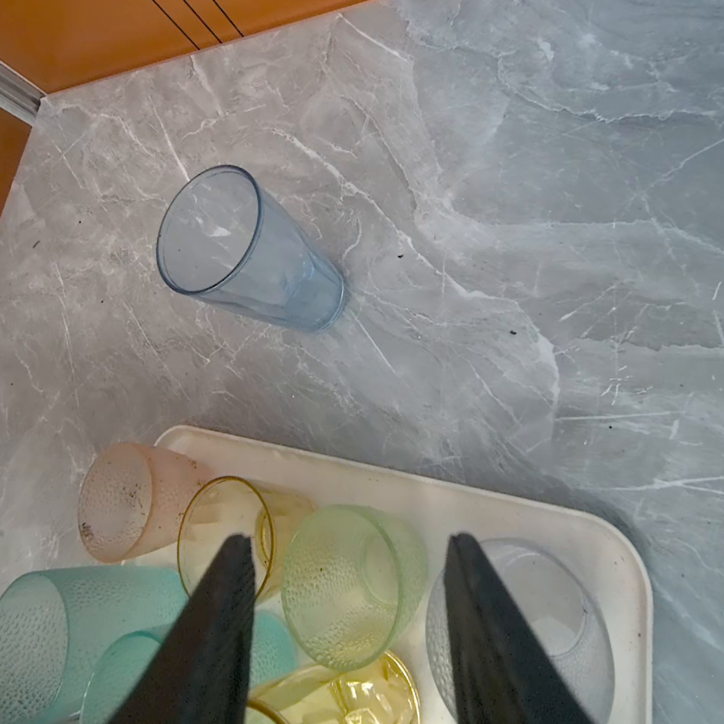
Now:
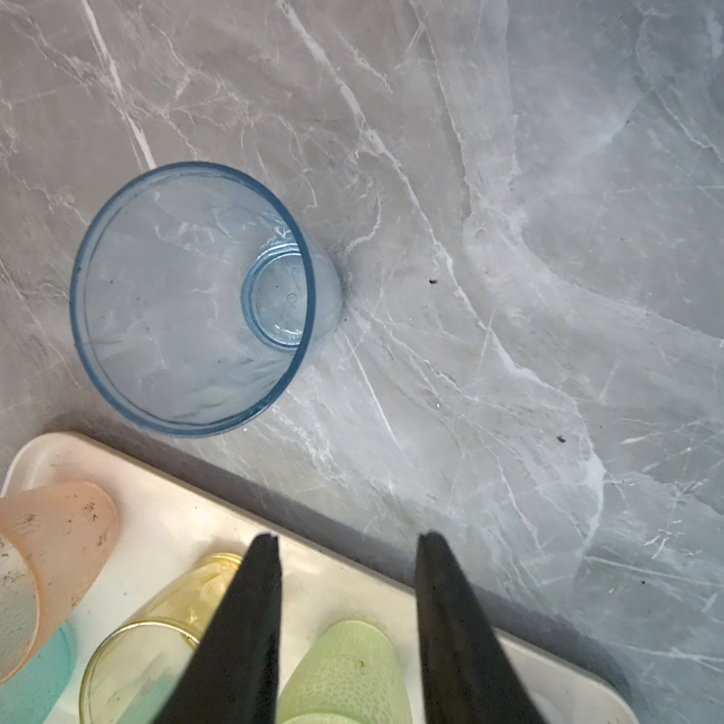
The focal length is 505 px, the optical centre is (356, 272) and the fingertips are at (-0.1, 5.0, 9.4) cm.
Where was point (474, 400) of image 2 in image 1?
[444, 325]
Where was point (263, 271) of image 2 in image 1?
[294, 287]
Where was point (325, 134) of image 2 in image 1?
[321, 195]
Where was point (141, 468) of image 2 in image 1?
[228, 438]
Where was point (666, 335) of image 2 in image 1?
[570, 233]
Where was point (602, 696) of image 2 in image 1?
[601, 535]
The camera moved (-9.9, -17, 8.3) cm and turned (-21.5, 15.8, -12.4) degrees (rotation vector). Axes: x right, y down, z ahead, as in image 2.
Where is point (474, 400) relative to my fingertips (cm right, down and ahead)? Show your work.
In image 1: (444, 325)
Lens distortion: small
With the camera's turn undone = (444, 325) rotated by (21.5, -15.8, 12.4) degrees = (311, 135)
Shift in y = 135 - 400 = -265 px
Pixels from centre = 135 - 272 = -137 px
Depth = (focal length * move down - pixels from centre * move ahead) / shift = (505 * (-17) - (-137) * 8.3) / (-265) = (-8585 - (-1137.1)) / (-265) = -7447.9 / (-265) = 28.1 cm
Right of the camera ≈ 6.6 cm
Down from the camera ≈ 6.7 cm
From the fingertips = (right, down, depth) - fingertips = (6.6, 6.7, 28.1) - (-0.1, 5.0, 9.4) = (6.7, 1.7, 18.7) cm
Between the fingers? no
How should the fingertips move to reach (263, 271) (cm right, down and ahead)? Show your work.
In image 1: (294, 287)
Lens distortion: small
With the camera's turn undone = (294, 287) rotated by (21.5, -15.8, 12.4) degrees = (154, 50)
Shift in y = 50 - 271 = -221 px
Pixels from centre = 50 - 272 = -222 px
Depth = (focal length * move down - pixels from centre * move ahead) / shift = (505 * (-17) - (-222) * 8.3) / (-221) = (-8585 - (-1842.6)) / (-221) = -6742.4 / (-221) = 30.5 cm
Right of the camera = (x - centre x) * depth / focal length = (263 - 356) * 30.5 / 505 = -5.6 cm
Down from the camera = (y - centre y) * depth / focal length = (271 - 272) * 30.5 / 505 = -0.1 cm
From the fingertips = (right, down, depth) - fingertips = (-5.6, -0.1, 30.5) - (-0.1, 5.0, 9.4) = (-5.5, -5.1, 21.1) cm
Between the fingers? no
